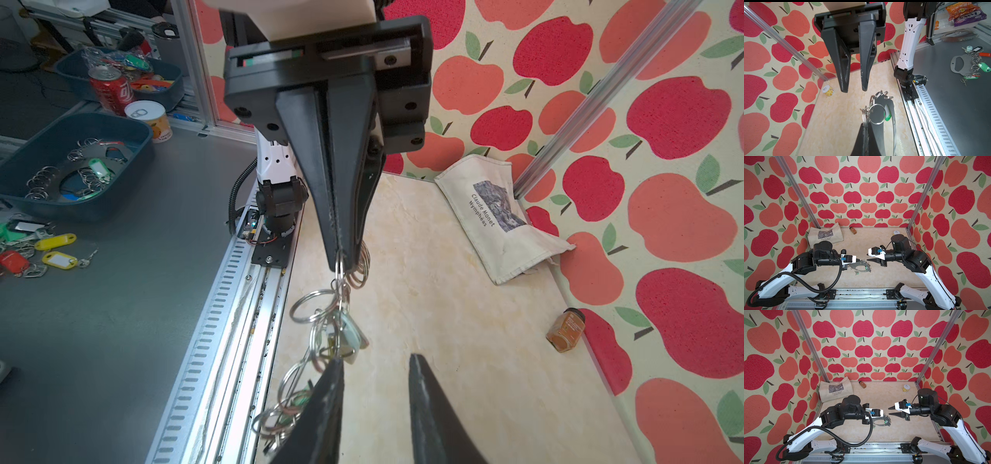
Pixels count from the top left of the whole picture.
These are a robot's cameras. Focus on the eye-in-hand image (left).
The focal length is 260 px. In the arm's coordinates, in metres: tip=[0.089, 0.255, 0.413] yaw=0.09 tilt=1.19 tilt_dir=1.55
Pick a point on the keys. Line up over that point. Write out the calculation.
Keys: pixel (351, 336)
Where the gripper would land: (299, 438)
Error right in the picture: about -0.002 m
Error up in the picture: about 0.020 m
Picture right, in the arm's axes = (cos(yaw), sin(yaw)) = (cos(0.09), sin(0.09)) = (0.996, 0.090)
Picture up, in the arm's axes = (-sin(yaw), cos(yaw)) = (-0.090, 0.996)
Move = error right * picture right + error up * picture up = -0.002 * (0.996, 0.090) + 0.020 * (-0.090, 0.996) = (-0.004, 0.020) m
Target = tip + move = (0.089, 0.255) + (-0.004, 0.020) = (0.085, 0.275) m
Length of the move = sqrt((-0.004)^2 + 0.020^2) = 0.02040 m
Lined up before moving (within 0.02 m)? 0.02040 >= 0.02, so no
